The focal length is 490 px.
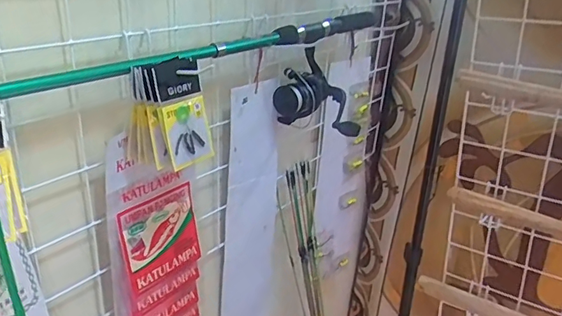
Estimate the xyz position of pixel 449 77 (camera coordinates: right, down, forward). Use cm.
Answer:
(23.7, -11.4, 68.8)

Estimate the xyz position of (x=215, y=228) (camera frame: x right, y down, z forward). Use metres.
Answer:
(-0.086, 0.093, 0.646)

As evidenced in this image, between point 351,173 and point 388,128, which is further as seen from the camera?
point 388,128

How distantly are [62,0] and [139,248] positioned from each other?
0.251 metres

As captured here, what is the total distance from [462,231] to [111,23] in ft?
2.238

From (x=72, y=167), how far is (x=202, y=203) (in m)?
0.200

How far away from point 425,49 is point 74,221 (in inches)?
25.21

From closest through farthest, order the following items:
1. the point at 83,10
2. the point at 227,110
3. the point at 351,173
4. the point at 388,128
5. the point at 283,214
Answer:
the point at 83,10
the point at 227,110
the point at 283,214
the point at 351,173
the point at 388,128

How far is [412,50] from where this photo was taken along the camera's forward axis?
2.854 ft

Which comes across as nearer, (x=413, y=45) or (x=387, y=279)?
(x=413, y=45)

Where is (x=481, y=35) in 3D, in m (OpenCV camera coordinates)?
(0.305, -0.187, 0.743)

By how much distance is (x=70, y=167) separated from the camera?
0.455m

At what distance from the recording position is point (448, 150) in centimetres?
88.5

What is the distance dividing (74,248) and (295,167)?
35.3 centimetres

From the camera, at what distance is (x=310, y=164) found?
77.8cm

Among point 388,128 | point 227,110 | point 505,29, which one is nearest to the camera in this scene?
point 227,110

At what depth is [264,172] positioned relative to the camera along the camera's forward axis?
67.6 centimetres

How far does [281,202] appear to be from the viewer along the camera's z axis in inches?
29.00

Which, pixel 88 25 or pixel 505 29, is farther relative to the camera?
pixel 505 29

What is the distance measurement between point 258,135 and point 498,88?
313mm

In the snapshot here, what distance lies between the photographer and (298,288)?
79.1 cm

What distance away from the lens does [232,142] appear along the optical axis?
0.612m

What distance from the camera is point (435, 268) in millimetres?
929
